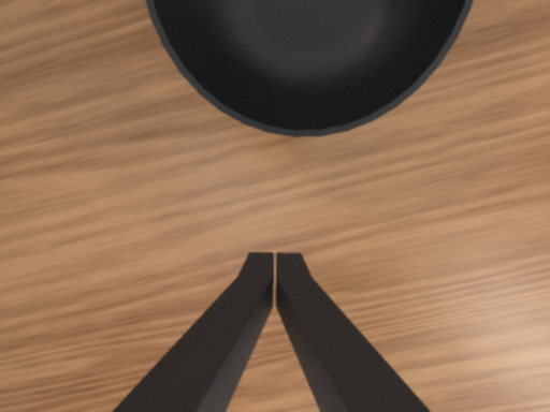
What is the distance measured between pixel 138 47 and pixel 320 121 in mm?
111

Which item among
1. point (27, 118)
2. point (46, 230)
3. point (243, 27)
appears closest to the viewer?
point (243, 27)

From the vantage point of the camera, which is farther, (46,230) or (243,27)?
(46,230)

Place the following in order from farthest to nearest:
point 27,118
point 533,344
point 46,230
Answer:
point 533,344 > point 46,230 > point 27,118

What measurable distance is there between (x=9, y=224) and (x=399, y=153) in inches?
9.95

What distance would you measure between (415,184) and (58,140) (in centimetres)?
21.8

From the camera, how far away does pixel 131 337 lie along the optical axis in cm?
24.6

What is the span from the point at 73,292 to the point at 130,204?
0.268 feet

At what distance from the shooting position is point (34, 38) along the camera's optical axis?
0.605 ft

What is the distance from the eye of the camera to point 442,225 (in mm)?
214

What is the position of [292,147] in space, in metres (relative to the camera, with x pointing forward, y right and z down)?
(0.200, 0.011, -0.035)

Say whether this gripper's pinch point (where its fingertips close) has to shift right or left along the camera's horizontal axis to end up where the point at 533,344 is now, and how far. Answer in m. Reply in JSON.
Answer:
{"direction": "right", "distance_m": 0.186}

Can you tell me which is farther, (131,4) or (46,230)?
(46,230)

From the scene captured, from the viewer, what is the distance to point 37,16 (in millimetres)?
181

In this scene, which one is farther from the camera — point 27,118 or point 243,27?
point 27,118

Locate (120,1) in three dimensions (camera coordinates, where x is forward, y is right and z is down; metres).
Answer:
(0.178, -0.082, -0.108)

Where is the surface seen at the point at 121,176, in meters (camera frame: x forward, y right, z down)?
(0.208, -0.095, -0.018)

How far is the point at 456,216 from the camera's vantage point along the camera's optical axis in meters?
0.212

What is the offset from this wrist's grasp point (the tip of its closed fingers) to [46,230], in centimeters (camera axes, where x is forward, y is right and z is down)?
(9.6, -15.0, -0.7)

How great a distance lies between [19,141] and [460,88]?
25.9 centimetres

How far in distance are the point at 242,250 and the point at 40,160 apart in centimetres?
13.6

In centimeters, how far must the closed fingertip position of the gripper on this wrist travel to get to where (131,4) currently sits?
16.0

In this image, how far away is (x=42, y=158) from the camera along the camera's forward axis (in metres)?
0.206

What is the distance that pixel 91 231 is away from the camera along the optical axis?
220 mm

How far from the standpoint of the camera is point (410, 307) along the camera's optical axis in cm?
23.3

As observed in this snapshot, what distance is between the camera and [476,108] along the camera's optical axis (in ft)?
0.627
